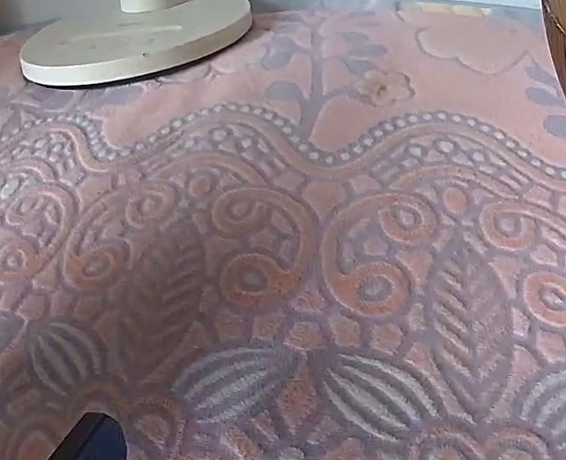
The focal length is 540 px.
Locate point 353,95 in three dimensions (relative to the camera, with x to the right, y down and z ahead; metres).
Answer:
(0.033, -0.065, 0.256)

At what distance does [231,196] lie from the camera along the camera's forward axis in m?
0.21

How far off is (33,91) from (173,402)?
9.44 inches

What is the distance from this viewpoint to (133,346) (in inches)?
6.40

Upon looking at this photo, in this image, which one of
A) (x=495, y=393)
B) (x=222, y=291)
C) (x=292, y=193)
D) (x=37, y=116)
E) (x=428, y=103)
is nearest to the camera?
(x=495, y=393)

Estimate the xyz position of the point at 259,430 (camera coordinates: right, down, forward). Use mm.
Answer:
(-7, 53, 138)

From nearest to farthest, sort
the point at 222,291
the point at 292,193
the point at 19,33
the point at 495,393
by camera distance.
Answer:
the point at 495,393 < the point at 222,291 < the point at 292,193 < the point at 19,33

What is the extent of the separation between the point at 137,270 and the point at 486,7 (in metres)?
0.32

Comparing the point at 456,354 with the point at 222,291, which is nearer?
the point at 456,354

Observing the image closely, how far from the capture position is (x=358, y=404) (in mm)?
141

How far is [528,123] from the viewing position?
8.96 inches

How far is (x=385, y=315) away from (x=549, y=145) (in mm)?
119

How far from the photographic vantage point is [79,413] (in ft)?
0.48

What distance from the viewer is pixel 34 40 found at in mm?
332

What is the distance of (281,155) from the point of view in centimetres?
22.5

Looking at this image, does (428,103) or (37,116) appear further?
(37,116)

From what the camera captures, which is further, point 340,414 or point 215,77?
point 215,77

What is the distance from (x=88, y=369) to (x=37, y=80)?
21.2 centimetres

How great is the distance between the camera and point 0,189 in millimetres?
235

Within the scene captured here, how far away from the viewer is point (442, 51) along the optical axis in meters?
0.28

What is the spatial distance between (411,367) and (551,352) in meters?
0.04

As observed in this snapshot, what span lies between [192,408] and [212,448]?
1.4cm

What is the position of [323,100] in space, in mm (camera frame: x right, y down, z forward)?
(19, -61, 254)
